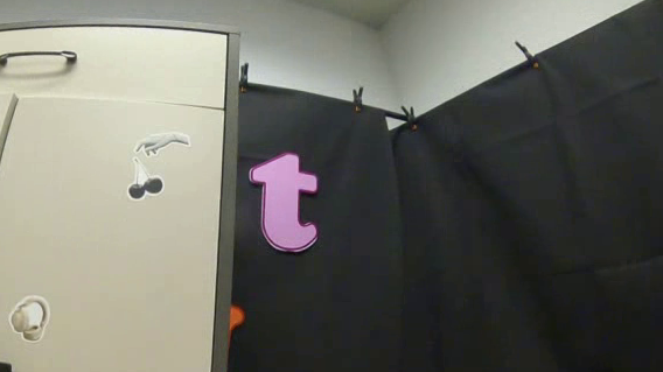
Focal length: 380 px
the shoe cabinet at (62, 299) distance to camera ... 26.3 cm
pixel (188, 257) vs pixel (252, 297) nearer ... Pixel (188, 257)
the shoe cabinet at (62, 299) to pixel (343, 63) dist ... 191.2 cm
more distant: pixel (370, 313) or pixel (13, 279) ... Pixel (370, 313)
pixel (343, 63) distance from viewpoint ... 192.9 cm
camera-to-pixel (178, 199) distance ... 36.2 cm
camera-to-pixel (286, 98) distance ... 108.0 cm
